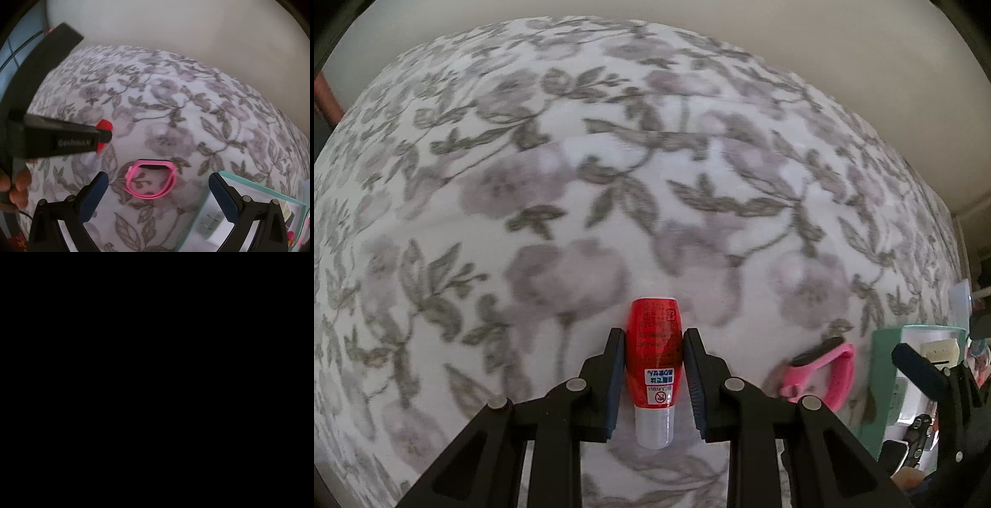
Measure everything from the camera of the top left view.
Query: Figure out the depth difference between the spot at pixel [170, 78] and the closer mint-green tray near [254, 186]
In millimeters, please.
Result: roughly 157 mm
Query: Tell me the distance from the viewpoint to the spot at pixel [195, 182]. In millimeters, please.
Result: roughly 136 mm
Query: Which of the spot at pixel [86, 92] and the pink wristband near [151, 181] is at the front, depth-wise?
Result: the pink wristband near [151, 181]
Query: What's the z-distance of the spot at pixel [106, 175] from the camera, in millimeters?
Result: roughly 99 mm
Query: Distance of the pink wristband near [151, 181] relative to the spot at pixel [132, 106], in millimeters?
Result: roughly 133 mm
